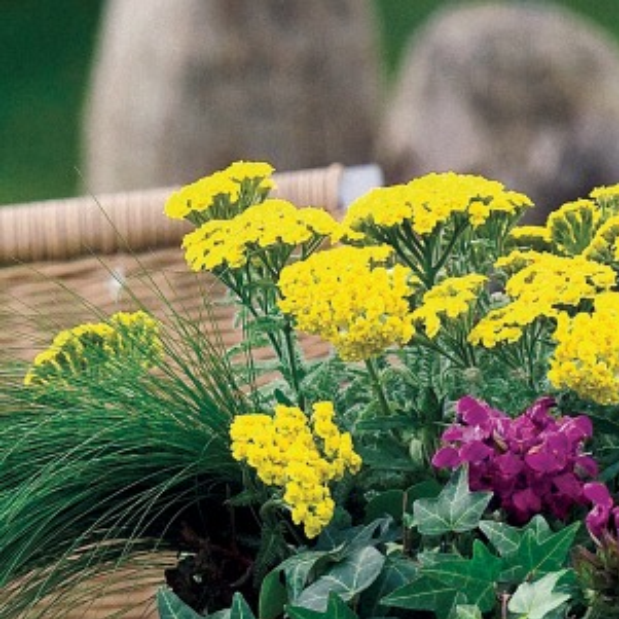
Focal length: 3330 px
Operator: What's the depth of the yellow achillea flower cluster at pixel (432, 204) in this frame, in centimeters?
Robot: 160.5 cm.
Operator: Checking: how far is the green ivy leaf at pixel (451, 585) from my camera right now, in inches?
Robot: 59.5 in.
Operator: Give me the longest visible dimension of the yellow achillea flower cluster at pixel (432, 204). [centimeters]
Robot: 8.9 cm.
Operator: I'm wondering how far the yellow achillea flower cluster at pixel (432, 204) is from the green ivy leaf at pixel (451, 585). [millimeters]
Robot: 208 mm.
